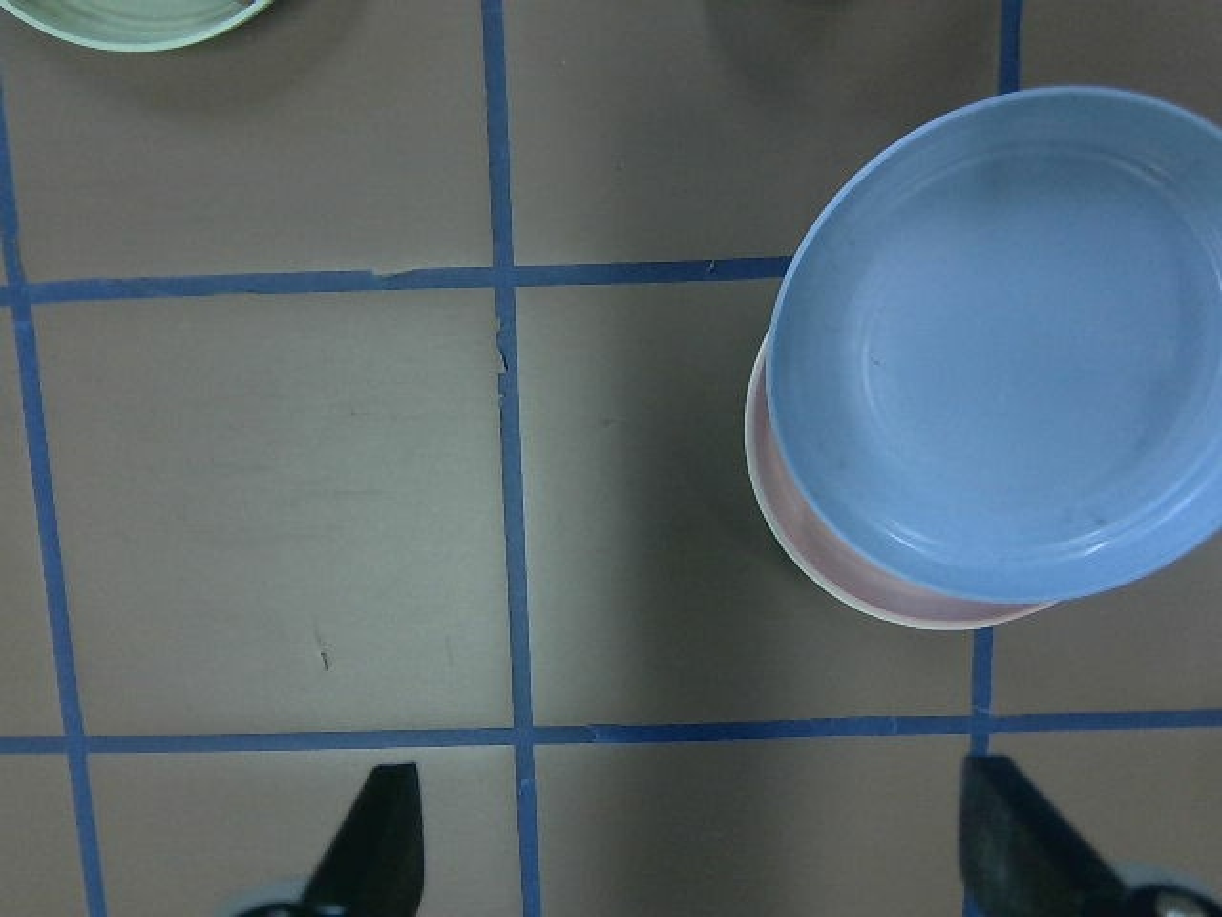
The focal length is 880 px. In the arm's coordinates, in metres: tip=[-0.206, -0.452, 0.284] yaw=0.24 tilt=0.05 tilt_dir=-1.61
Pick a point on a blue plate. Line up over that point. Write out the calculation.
Blue plate: pixel (995, 339)
Where the gripper would land: (648, 484)
Gap right in the picture ≈ 0.147 m
Gap up in the picture ≈ 0.075 m
Picture right, in the arm's axes = (cos(yaw), sin(yaw)) = (cos(0.24), sin(0.24)) = (0.971, 0.238)
Picture up, in the arm's axes = (-sin(yaw), cos(yaw)) = (-0.238, 0.971)
Move = gap right · picture right + gap up · picture up = 0.147 · (0.971, 0.238) + 0.075 · (-0.238, 0.971) = (0.125, 0.108) m
New position = tip + move = (-0.206, -0.452) + (0.125, 0.108) = (-0.081, -0.344) m
Length of the move = √(0.125² + 0.108²) = 0.165 m
Lined up before the move (within 0.02 m)? 0.165 ≥ 0.02, so no
